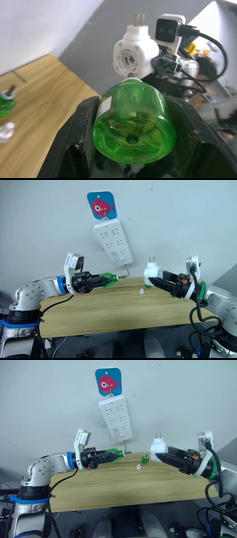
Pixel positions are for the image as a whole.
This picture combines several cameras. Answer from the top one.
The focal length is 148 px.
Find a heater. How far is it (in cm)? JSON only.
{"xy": [136, 55], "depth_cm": 18.8}
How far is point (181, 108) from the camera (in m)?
0.073
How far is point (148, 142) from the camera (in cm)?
8.0
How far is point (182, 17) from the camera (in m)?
0.240
